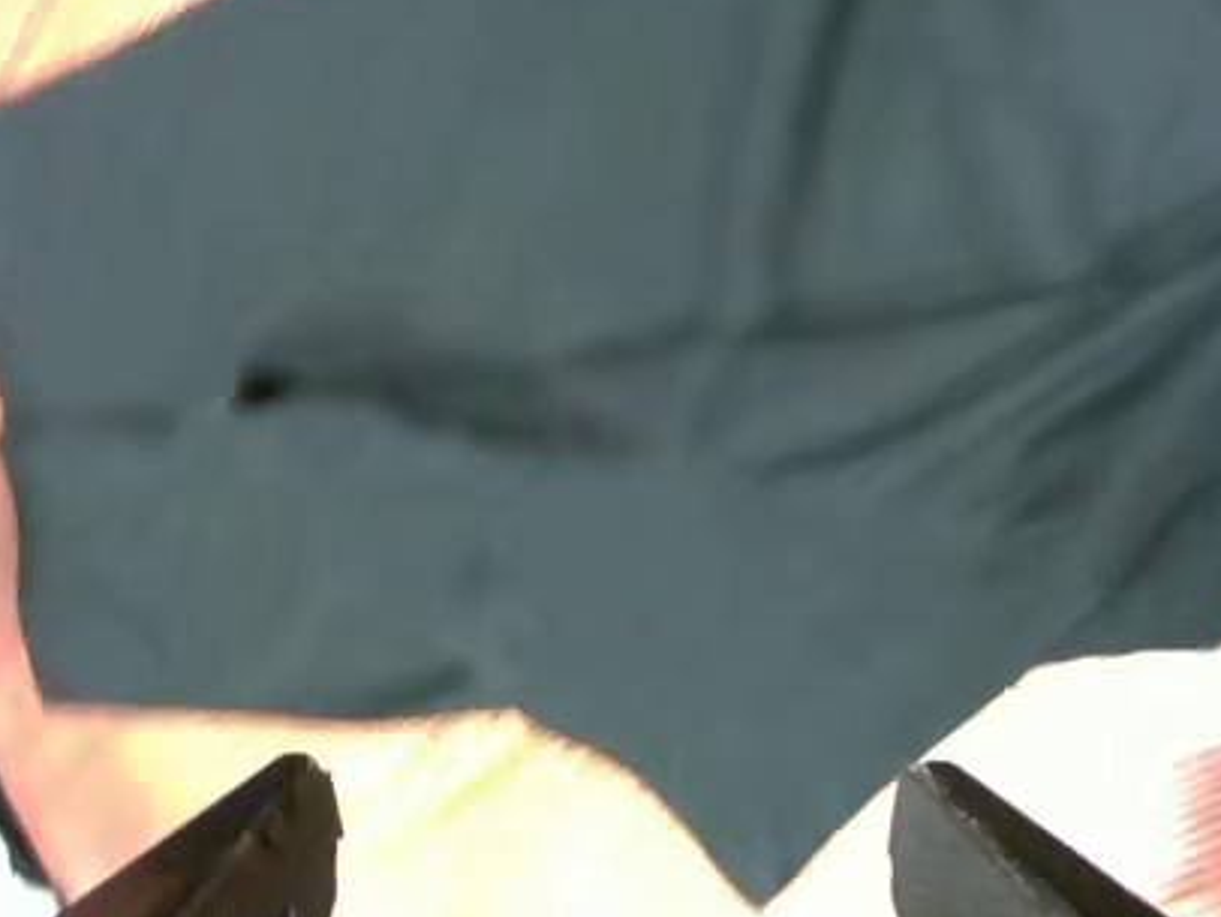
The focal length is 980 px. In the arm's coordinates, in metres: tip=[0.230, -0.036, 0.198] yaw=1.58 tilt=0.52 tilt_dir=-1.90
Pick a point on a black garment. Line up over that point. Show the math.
Black garment: at (723, 326)
Going straight down, the gripper lands at: (973, 403)
Offset right in the picture ~ -0.077 m
Offset up in the picture ~ 0.017 m
Picture right, in the arm's axes = (cos(yaw), sin(yaw)) = (cos(1.58), sin(1.58)) = (-0.009, 1.000)
Picture up, in the arm's axes = (-sin(yaw), cos(yaw)) = (-1.000, -0.009)
Move = offset right * picture right + offset up * picture up = -0.077 * (-0.009, 1.000) + 0.017 * (-1.000, -0.009) = (-0.016, -0.077) m
New position = tip + move = (0.230, -0.036) + (-0.016, -0.077) = (0.214, -0.113) m
Distance to move = sqrt((-0.016)**2 + (-0.077)**2) = 0.079 m
Lined up before the move (within 0.02 m)? 0.079 >= 0.02, so no
